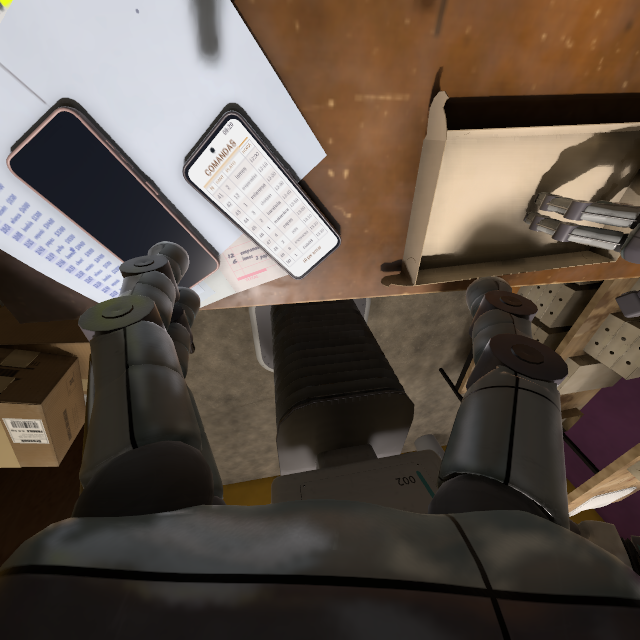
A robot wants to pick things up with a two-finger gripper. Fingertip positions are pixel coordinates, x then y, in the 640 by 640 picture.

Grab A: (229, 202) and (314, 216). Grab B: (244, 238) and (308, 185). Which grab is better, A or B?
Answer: B

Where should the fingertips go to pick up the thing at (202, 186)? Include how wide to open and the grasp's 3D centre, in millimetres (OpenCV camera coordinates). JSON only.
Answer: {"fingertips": [[243, 237], [302, 176]], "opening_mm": 90, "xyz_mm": [-51, -119, 276]}

